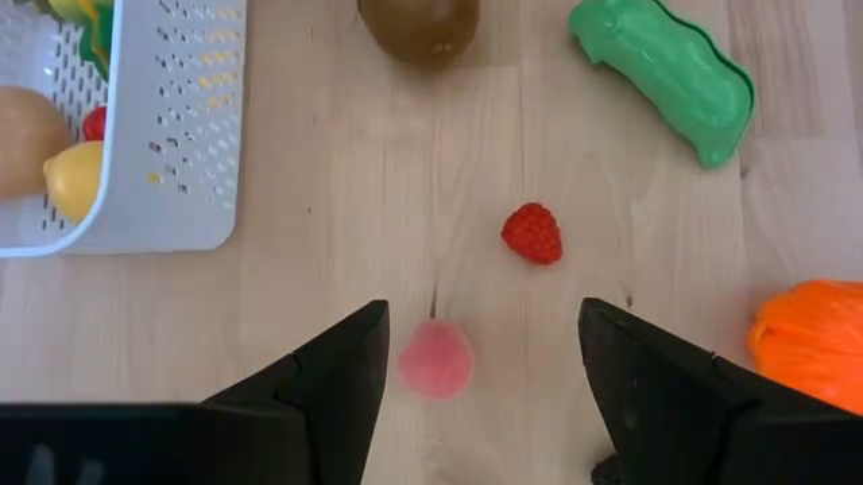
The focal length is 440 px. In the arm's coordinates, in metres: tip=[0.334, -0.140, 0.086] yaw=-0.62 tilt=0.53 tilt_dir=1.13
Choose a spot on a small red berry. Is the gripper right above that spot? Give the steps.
Small red berry: at (533, 232)
Going straight down, the gripper lands at: (480, 323)
Offset right in the picture ~ 0.023 m
Offset up in the picture ~ 0.037 m
Picture right, in the arm's axes = (cos(yaw), sin(yaw)) = (cos(-0.62), sin(-0.62)) = (0.814, -0.581)
Picture up, in the arm's axes = (-sin(yaw), cos(yaw)) = (0.581, 0.814)
Move = offset right * picture right + offset up * picture up = 0.023 * (0.814, -0.581) + 0.037 * (0.581, 0.814) = (0.040, 0.017) m
Goal = tip + move = (0.334, -0.140) + (0.040, 0.017) = (0.374, -0.123) m
Distance to move = sqrt(0.040**2 + 0.017**2) = 0.043 m
Lined up (within 0.02 m)? 0.043 >= 0.02, so no
